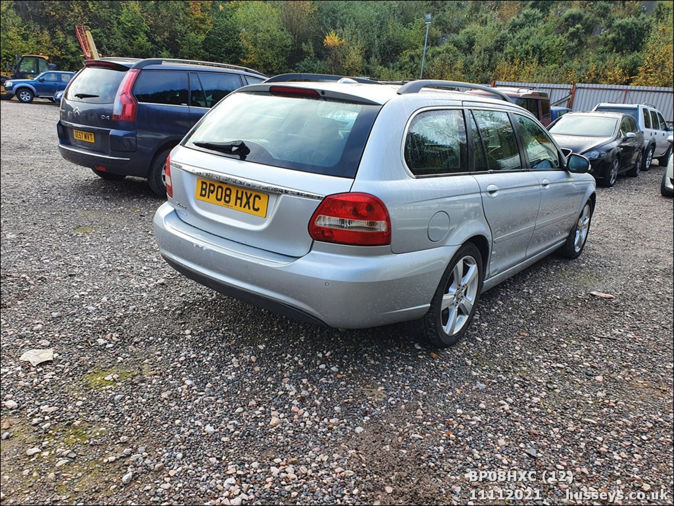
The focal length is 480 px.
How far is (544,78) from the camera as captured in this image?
30016 millimetres

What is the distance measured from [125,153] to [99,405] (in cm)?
436

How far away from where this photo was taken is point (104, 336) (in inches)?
126

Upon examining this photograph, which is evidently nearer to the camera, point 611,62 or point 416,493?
point 416,493

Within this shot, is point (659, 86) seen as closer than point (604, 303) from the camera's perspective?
No

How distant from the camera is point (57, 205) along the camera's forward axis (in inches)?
240

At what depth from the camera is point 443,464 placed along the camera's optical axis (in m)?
2.32

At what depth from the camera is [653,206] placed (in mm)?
9023

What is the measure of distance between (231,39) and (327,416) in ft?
123

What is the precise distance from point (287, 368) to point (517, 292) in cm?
254

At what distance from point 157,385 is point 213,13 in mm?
39159

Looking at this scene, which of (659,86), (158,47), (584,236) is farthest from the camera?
(158,47)

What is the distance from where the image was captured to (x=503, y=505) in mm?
2129

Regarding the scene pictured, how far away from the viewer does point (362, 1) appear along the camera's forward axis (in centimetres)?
4291

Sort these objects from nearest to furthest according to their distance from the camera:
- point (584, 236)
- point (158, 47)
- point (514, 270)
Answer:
point (514, 270) < point (584, 236) < point (158, 47)

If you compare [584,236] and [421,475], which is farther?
[584,236]

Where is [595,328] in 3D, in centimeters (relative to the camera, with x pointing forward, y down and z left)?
(388, 61, -207)

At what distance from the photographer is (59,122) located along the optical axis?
660 cm

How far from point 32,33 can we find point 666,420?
113 feet

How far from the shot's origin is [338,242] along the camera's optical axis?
101 inches

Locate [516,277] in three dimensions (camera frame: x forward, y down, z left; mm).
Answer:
(4902, 252, -1819)

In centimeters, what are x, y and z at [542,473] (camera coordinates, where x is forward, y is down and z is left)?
(232, 106, -99)

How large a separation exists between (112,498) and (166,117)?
5.40 m
